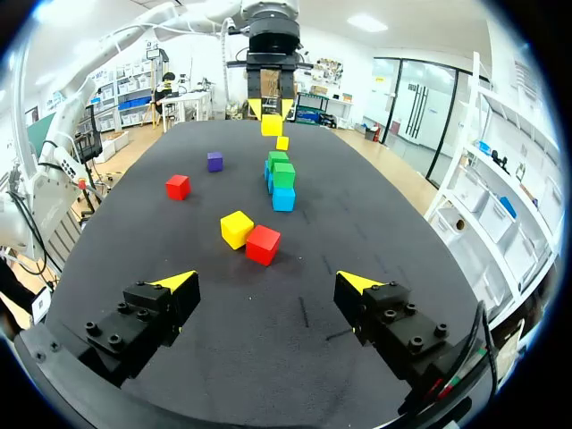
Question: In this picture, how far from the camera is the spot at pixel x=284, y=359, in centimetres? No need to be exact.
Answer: Estimated at 13 centimetres.

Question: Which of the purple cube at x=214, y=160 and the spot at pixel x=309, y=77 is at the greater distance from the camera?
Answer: That would be the spot at pixel x=309, y=77.

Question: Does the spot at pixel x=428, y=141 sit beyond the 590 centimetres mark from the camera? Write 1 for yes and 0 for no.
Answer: 0

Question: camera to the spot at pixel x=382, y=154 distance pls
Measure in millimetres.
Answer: I'd say 3173 millimetres.

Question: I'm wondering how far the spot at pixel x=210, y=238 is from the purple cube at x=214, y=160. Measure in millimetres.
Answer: About 186 millimetres apart.

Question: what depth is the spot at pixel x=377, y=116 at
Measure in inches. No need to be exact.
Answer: About 155 inches from the camera.

